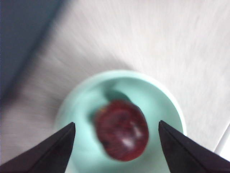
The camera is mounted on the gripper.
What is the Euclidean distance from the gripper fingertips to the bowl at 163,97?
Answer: 0.060 m.
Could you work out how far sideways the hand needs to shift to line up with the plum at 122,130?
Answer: 0.003 m right.
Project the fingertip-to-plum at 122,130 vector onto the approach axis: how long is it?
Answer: 0.018 m.
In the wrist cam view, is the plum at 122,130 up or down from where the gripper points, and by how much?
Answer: 0.016 m down.
